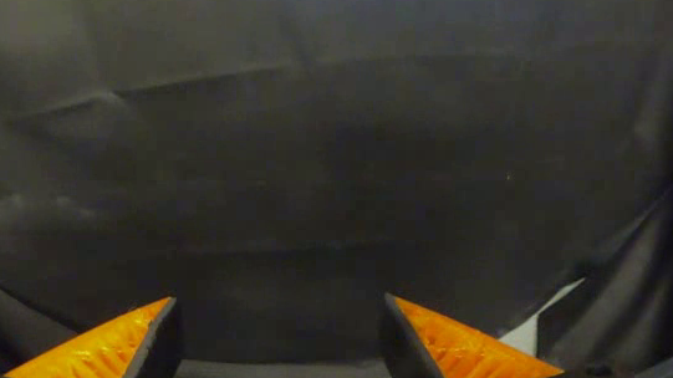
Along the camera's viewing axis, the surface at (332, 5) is 0.47 m out.
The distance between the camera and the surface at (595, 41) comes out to 0.50 m.
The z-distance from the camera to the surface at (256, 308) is 0.91 m.
